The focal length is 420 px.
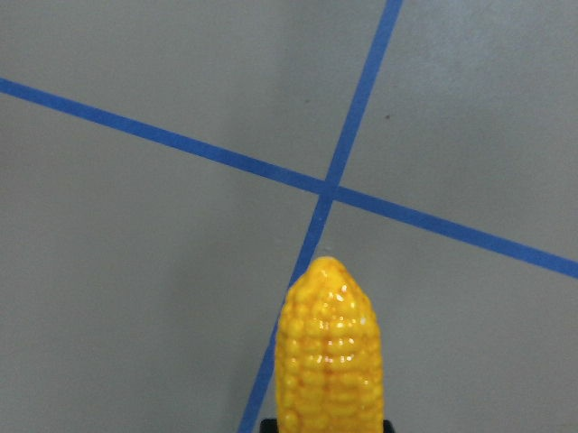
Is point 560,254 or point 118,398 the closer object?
point 560,254

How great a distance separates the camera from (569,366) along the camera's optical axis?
0.910 feet

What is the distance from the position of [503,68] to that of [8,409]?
1.427 ft

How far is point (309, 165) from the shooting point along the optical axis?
0.29m

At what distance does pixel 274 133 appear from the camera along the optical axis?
11.42 inches

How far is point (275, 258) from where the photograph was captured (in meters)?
0.29

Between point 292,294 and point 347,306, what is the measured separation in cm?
2.0

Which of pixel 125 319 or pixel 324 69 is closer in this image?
pixel 324 69

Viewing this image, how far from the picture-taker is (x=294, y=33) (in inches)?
11.25

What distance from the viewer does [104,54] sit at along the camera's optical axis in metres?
0.30

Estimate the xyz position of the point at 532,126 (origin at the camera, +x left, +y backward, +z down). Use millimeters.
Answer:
(-160, -274, -58)

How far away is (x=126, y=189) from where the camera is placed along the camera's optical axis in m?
0.30

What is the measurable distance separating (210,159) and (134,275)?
10.2 cm

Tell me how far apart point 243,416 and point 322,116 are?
0.722ft

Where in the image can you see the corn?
(330,360)

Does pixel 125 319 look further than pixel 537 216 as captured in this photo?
Yes

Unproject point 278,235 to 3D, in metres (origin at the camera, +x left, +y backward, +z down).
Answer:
(0.007, -0.292, 0.015)

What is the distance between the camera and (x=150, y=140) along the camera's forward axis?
11.72 inches
